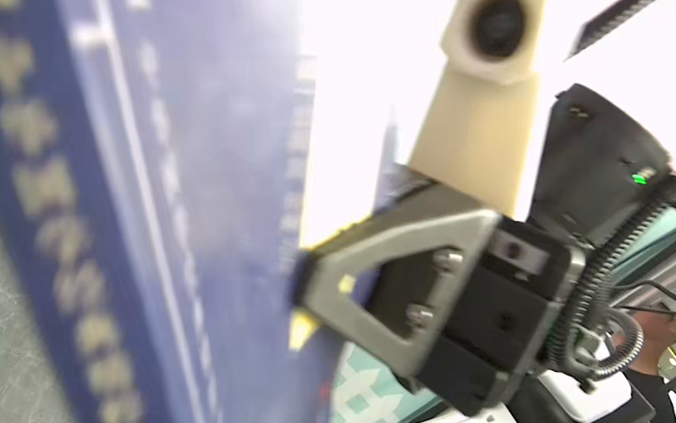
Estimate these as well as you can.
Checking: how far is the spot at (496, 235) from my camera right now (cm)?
18.5 cm
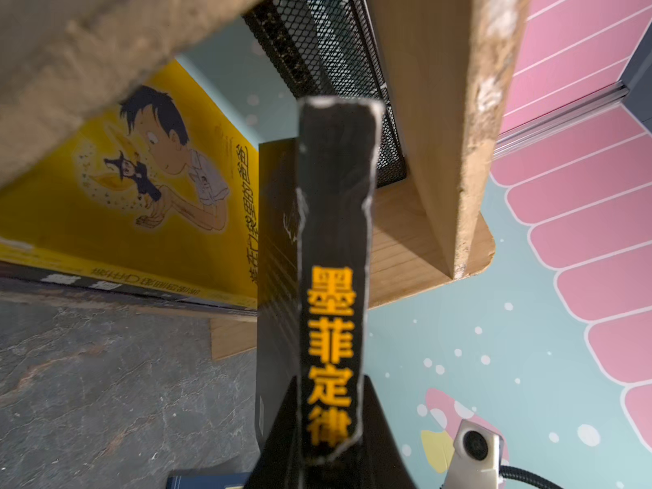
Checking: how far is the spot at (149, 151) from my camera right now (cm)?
16.8 cm
